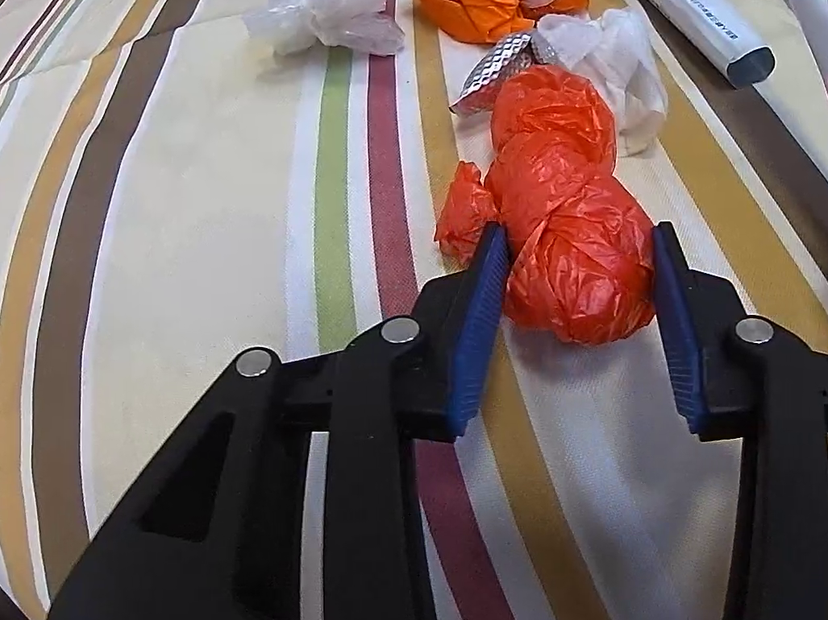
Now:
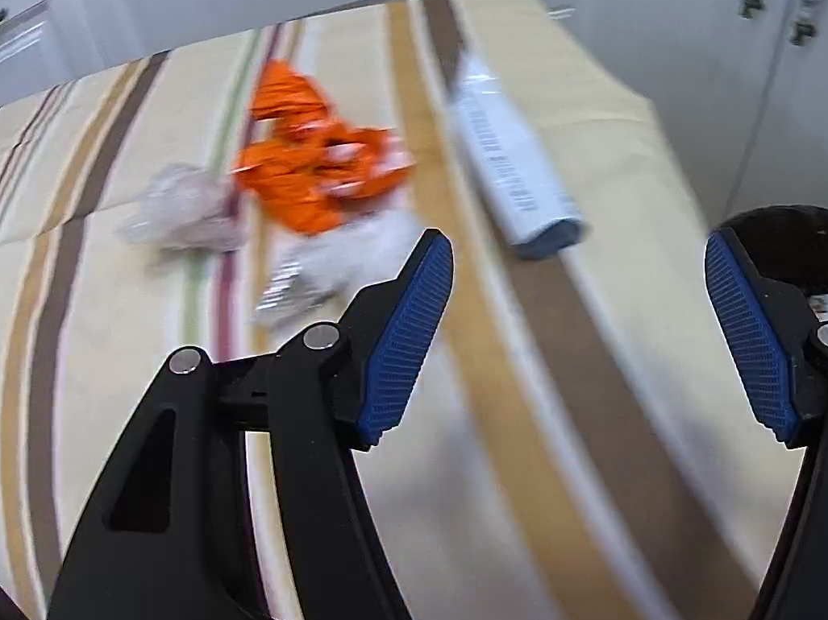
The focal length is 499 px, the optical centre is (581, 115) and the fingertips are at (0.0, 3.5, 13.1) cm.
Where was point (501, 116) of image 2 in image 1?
out of view
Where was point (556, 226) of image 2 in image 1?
[757, 55]
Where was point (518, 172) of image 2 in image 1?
[710, 10]
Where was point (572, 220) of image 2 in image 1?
[770, 50]
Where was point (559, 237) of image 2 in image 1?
[753, 70]
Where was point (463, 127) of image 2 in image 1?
out of view
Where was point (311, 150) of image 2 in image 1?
out of view
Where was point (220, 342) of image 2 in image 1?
[380, 148]
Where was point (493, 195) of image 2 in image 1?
[693, 24]
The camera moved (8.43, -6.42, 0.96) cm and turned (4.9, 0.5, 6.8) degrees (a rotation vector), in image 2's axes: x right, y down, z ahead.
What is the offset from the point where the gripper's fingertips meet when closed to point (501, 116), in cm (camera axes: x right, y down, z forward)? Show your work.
Match in image 1: out of view, so can't triangulate
Estimated depth ≈ 24.9 cm
Right of the camera = (x − centre x) × depth ÷ focal length = (501 − 581) × 24.9 ÷ 499 = -4.0 cm
Down from the camera = (y − centre y) × depth ÷ focal length = (116 − 115) × 24.9 ÷ 499 = 0.0 cm
From the fingertips = (right, down, depth) − fingertips = (-4.0, 0.0, 24.9) − (0.0, 3.5, 13.1) = (-4.0, -3.5, 11.8) cm
Would the fingertips close on that exact spot? no
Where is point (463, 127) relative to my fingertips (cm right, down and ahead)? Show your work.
Match in image 1: out of view, so can't triangulate
Estimated depth ≈ 24.7 cm
Right of the camera = (x − centre x) × depth ÷ focal length = (463 − 581) × 24.7 ÷ 499 = -5.8 cm
Down from the camera = (y − centre y) × depth ÷ focal length = (127 − 115) × 24.7 ÷ 499 = 0.6 cm
From the fingertips = (right, down, depth) − fingertips = (-5.8, 0.6, 24.7) − (0.0, 3.5, 13.1) = (-5.8, -2.9, 11.6) cm
Would the fingertips close on that exact spot? no
